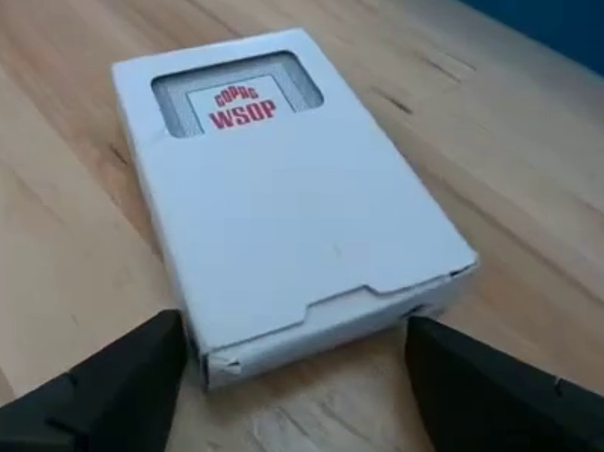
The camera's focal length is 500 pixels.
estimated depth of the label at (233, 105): 12.3 cm
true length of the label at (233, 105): 2.3 cm
